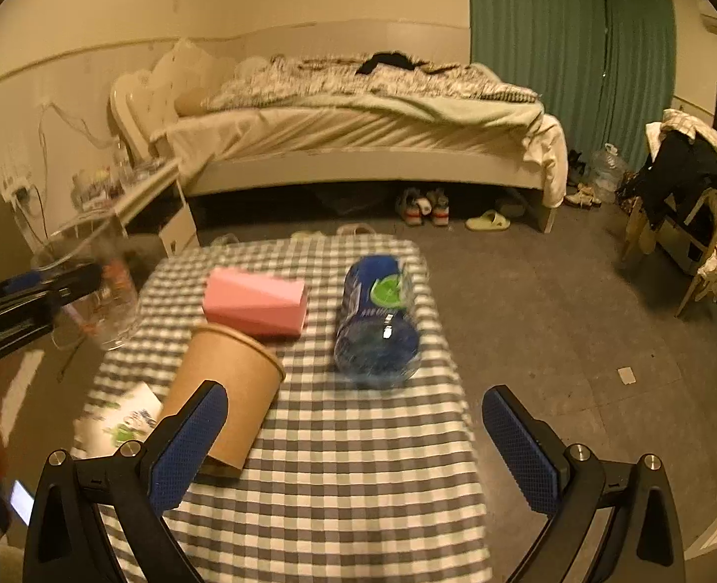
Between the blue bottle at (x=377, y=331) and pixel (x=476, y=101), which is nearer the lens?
The blue bottle at (x=377, y=331)
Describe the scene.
A gripper is held over a table with a black and white checked cloth in a bedroom. Several items rest on the cloth, and another gripper reaches in from the left holding a clear container. Behind the table are furniture, green curtains and some shoes on a grey floor.
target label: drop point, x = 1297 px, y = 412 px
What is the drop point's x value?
1297 px
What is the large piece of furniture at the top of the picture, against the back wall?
It is a bed with rumpled bedding on it.
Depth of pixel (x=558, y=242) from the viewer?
52.9 in
